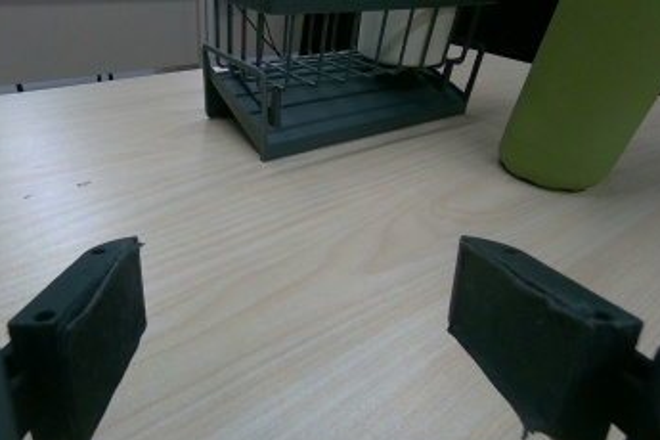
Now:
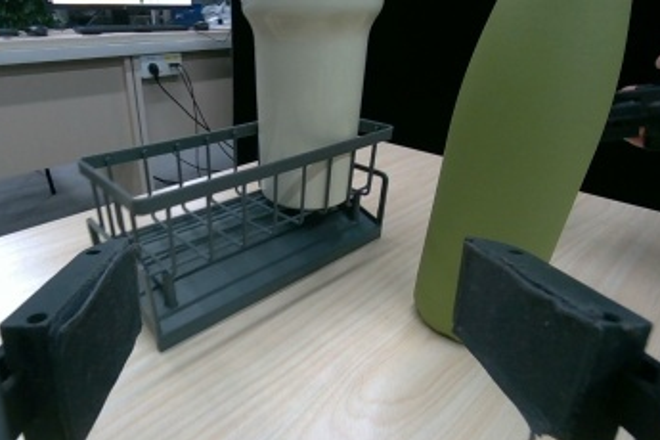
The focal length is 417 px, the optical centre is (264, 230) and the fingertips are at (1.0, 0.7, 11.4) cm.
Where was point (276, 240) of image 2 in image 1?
[368, 94]
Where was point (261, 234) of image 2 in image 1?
[358, 80]
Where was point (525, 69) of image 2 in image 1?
out of view
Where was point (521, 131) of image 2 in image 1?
out of view
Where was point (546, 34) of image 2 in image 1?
out of view
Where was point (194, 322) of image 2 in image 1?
[295, 141]
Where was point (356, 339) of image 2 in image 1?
[441, 173]
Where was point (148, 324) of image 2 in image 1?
[254, 140]
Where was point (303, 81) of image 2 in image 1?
out of view
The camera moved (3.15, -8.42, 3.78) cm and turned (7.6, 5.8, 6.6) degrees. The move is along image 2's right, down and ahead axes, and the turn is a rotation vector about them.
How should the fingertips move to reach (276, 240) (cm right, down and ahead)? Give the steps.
In image 1: (368, 94)
Lens distortion: small
Corrected for the turn = (368, 94) rotated by (-7.6, -5.8, -6.6) degrees = (309, 147)
Parallax in y = 147 - 240 = -93 px
Pixels from centre = 147 - 230 = -83 px
Depth = (focal length · move down - pixels from centre · move ahead) / parallax = (417 · (-8.42) - (-83) · 3.78) / (-93) = (-3511.14 - (-313.74)) / (-93) = -3197.4 / (-93) = 34.4 cm
Right of the camera = (x - centre x) · depth / focal length = (276 - 264) · 34.4 / 417 = 1.0 cm
Down from the camera = (y - centre y) · depth / focal length = (240 - 230) · 34.4 / 417 = 0.8 cm
Offset = (right, down, depth) - fingertips = (1.0, 0.8, 34.4) - (1.0, 0.7, 11.4) = (0.0, 0.1, 23.0) cm
Between the fingers? no
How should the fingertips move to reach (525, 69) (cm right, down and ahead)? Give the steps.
In image 1: out of view, so can't triangulate
Estimated depth ≈ 18.6 cm
Right of the camera ≈ 11.8 cm
Down from the camera ≈ -7.2 cm
Offset = (right, down, depth) - fingertips = (11.8, -7.2, 18.6) - (1.0, 0.7, 11.4) = (10.8, -7.9, 7.2) cm
Between the fingers? no
